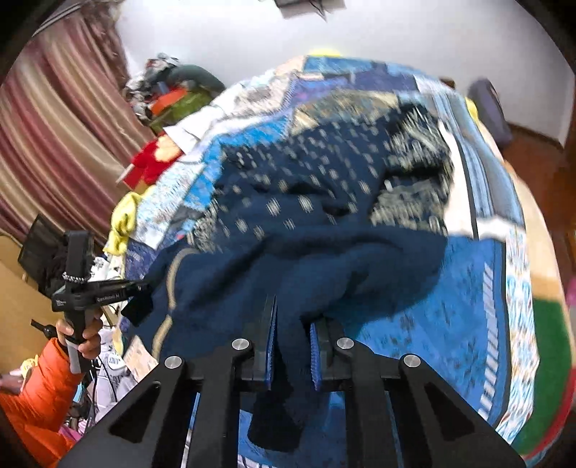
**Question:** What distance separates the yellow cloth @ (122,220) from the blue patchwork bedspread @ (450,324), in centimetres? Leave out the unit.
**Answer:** 59.9

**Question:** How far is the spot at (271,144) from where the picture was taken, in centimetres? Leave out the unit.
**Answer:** 41.9

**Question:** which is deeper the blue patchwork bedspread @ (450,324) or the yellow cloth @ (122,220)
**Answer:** yellow cloth

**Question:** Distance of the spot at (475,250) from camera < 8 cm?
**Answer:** no

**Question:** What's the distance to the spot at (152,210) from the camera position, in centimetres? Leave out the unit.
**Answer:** 44.9

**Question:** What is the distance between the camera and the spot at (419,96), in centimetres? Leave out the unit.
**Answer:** 37.1

